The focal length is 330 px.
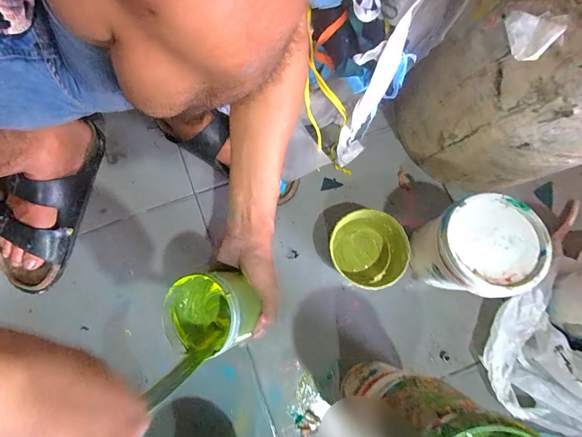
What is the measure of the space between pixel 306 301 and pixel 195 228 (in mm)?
215

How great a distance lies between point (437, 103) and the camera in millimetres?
469

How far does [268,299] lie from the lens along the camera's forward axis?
1.268 ft

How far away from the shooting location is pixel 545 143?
1.297 feet

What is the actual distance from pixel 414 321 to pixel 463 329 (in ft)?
0.246

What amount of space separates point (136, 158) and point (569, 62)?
554mm

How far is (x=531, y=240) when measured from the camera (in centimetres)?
43.7

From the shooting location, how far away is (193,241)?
1.709 feet

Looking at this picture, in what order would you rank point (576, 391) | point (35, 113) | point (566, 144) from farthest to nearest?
point (576, 391)
point (566, 144)
point (35, 113)

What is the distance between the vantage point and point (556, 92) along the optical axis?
335mm

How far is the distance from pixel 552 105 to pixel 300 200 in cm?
32.4

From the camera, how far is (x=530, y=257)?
43.1cm

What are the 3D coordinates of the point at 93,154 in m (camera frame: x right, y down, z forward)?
(-0.337, -0.108, 0.521)

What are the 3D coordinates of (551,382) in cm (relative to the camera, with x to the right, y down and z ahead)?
(35.8, 22.9, 49.5)

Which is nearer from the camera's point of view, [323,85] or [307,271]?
[323,85]

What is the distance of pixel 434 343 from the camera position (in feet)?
1.719

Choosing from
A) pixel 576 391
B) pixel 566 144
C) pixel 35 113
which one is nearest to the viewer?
pixel 35 113

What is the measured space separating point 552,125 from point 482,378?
0.358m

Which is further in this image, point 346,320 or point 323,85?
point 346,320

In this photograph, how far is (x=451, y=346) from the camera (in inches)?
20.70

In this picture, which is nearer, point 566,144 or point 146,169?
point 566,144

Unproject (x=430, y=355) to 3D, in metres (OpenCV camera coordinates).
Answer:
(0.206, 0.206, 0.517)

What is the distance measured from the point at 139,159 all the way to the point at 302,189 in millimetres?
284
